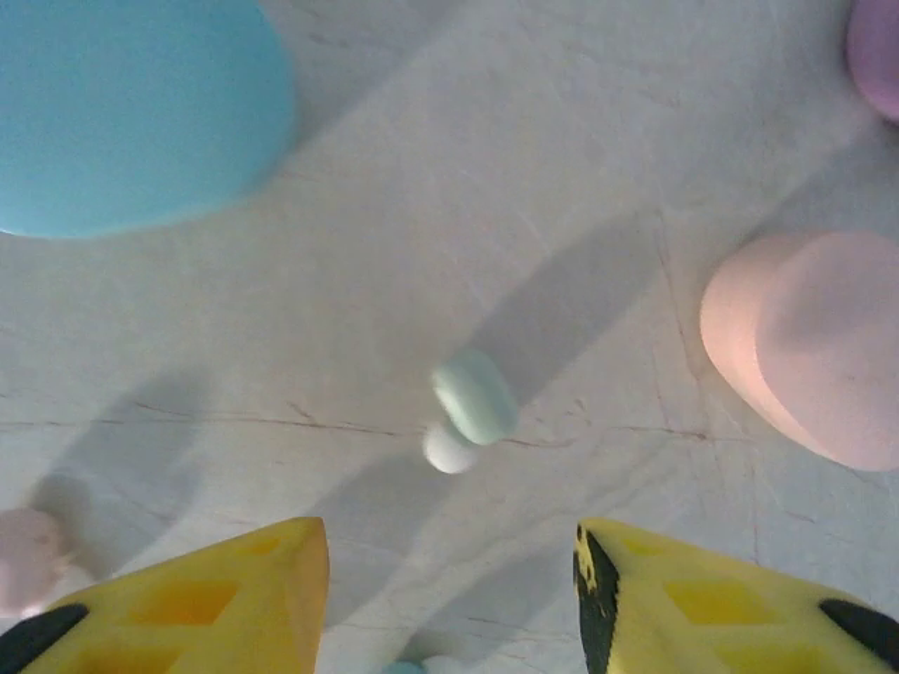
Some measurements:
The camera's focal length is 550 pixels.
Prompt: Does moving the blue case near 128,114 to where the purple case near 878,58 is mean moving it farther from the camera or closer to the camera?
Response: farther

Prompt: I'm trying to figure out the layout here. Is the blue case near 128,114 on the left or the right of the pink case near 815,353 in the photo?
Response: left

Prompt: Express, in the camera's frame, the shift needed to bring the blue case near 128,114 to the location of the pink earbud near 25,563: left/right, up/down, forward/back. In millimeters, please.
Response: left 35 mm / down 79 mm / forward 25 mm

